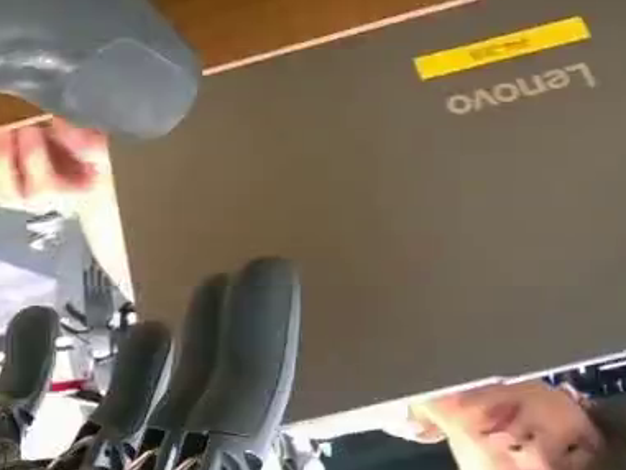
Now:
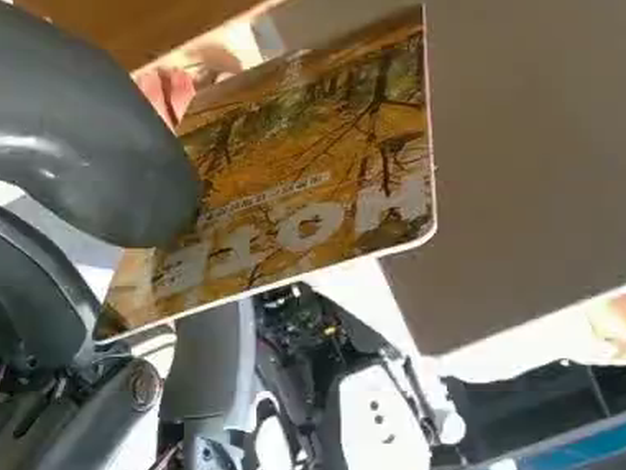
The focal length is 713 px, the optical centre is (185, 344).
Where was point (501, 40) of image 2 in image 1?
[286, 170]
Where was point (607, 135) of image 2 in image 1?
[352, 274]
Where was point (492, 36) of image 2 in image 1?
[279, 165]
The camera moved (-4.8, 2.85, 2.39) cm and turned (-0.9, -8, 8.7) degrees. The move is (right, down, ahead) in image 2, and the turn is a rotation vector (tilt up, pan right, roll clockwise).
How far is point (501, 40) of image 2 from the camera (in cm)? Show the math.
Same point in image 1: (286, 170)
Lens distortion: small
With the camera's turn undone = (286, 170) rotated by (0.9, 8, -8.7) degrees = (361, 132)
Disparity in x = 361 - 501 = -140 px
Pixels from centre = 361 - 185 = 176 px
Depth = (focal length * move right - pixels from centre * move ahead) / disparity = (713 * (-4.8) - 176 * 2.39) / (-140) = (-3422.4 - 420.64) / (-140) = -3843.04 / (-140) = 27.5 cm
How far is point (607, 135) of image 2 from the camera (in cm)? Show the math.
Same point in image 1: (352, 274)
Lens distortion: small
With the camera's turn undone = (352, 274) rotated by (0.9, 8, -8.7) degrees = (447, 226)
Disparity in x = 447 - 607 = -160 px
Pixels from centre = 447 - 185 = 262 px
Depth = (focal length * move right - pixels from centre * move ahead) / disparity = (713 * (-4.8) - 262 * 2.39) / (-160) = (-3422.4 - 626.18) / (-160) = -4048.58 / (-160) = 25.3 cm
